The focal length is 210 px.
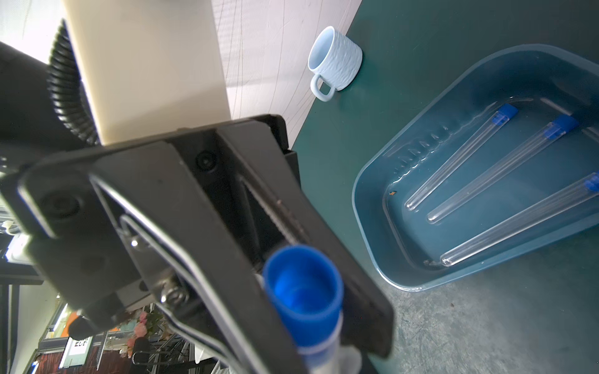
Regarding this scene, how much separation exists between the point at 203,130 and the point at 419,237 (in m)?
0.298

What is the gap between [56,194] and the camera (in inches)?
2.37

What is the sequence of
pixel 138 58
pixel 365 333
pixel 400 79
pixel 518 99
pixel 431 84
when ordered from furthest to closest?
1. pixel 400 79
2. pixel 431 84
3. pixel 518 99
4. pixel 138 58
5. pixel 365 333

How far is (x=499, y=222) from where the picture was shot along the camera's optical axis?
226mm

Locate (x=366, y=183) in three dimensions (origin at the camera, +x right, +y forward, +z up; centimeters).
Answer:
(9.3, 31.6, -0.1)

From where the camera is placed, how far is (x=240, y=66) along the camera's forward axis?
1.695 feet

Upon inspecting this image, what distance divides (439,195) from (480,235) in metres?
0.062

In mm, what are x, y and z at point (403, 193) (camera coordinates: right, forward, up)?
(150, 318, -14)

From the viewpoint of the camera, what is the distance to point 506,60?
20.9 cm

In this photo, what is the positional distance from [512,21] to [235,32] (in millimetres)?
493

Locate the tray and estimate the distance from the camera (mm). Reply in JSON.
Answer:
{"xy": [373, 227], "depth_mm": 302}

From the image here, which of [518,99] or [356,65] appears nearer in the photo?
[518,99]

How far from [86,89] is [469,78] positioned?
304mm

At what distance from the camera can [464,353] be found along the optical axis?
0.739 ft

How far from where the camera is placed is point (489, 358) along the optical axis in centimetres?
20.9

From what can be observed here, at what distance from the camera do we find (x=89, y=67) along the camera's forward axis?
7.0 centimetres

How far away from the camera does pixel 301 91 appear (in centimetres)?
59.2

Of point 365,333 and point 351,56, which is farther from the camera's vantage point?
point 351,56
